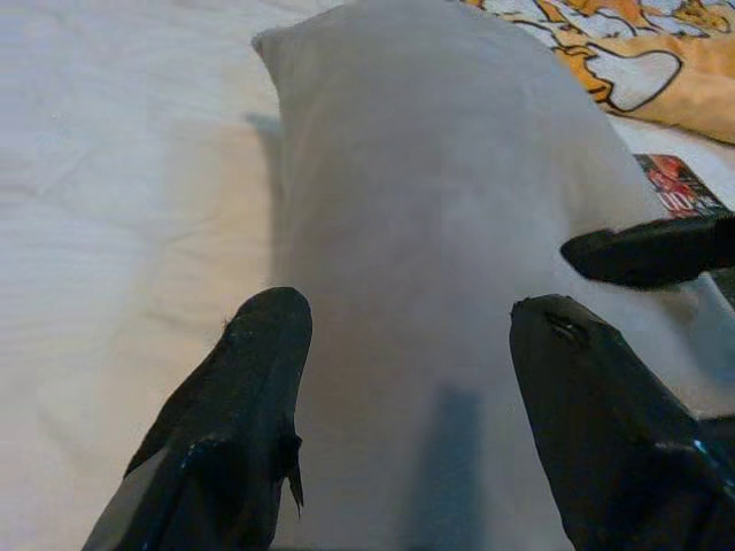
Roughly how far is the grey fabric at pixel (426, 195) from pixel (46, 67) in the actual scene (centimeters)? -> 44.7 centimeters
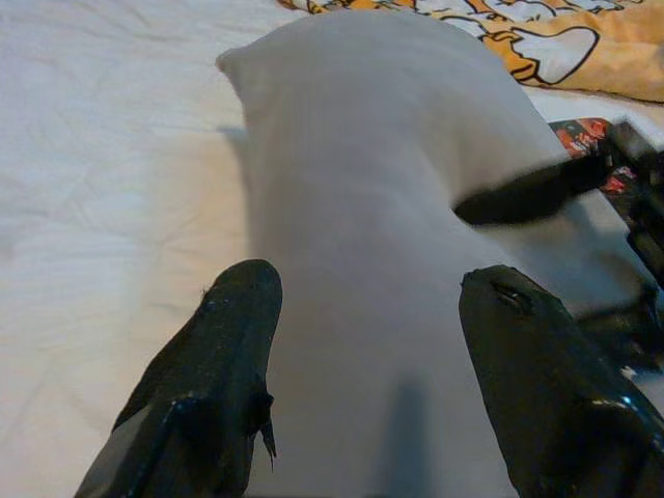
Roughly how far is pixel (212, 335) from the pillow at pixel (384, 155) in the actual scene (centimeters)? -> 17.4 centimeters
